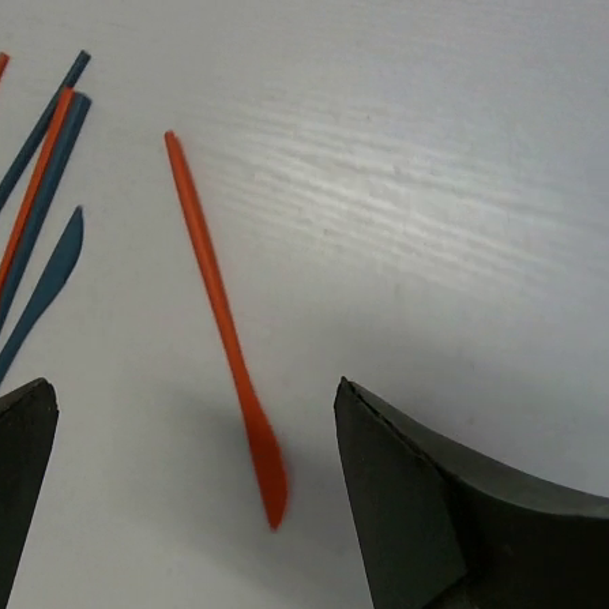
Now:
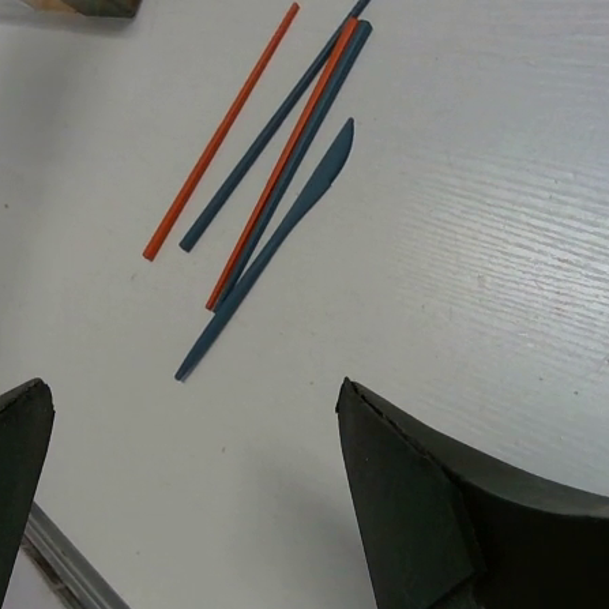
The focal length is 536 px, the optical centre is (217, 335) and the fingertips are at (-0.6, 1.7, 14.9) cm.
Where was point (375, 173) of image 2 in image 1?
[110, 276]
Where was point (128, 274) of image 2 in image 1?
out of view
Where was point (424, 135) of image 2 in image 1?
[155, 238]
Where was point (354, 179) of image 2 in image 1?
[90, 280]
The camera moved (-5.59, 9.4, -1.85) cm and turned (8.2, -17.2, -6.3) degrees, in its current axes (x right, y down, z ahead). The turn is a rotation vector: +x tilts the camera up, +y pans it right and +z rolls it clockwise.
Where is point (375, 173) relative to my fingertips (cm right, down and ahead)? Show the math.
Same point in image 1: (110, 276)
Lens distortion: small
With the camera's turn undone = (110, 276) rotated by (-8.2, 17.2, 6.3) degrees = (275, 351)
Shift in y = 351 - 173 = 178 px
Pixels from centre = 351 - 335 = 16 px
Depth = (focal length × move down - pixels from centre × move ahead) / shift = (536 × 9.4 - 16 × (-1.85)) / 178 = (5038.4 - (-29.6)) / 178 = 5068 / 178 = 28.5 cm
Right of the camera = (x - centre x) × depth / focal length = (375 - 217) × 28.5 / 536 = 8.4 cm
Down from the camera = (y - centre y) × depth / focal length = (173 - 335) × 28.5 / 536 = -8.6 cm
Offset = (right, down, depth) - fingertips = (8.4, -8.6, 28.5) - (-0.6, 1.7, 14.9) = (9.0, -10.3, 13.6) cm
If I closed now, would that point be between the fingertips? no
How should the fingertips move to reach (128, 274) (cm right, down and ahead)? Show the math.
Same point in image 1: out of view, so can't triangulate
Depth ≈ 39.4 cm
Right of the camera = (x - centre x) × depth / focal length = (128 - 217) × 39.4 / 536 = -6.5 cm
Down from the camera = (y - centre y) × depth / focal length = (274 - 335) × 39.4 / 536 = -4.5 cm
Offset = (right, down, depth) - fingertips = (-6.5, -4.5, 39.4) - (-0.6, 1.7, 14.9) = (-5.9, -6.2, 24.5) cm
If I closed now, would that point be between the fingertips? no
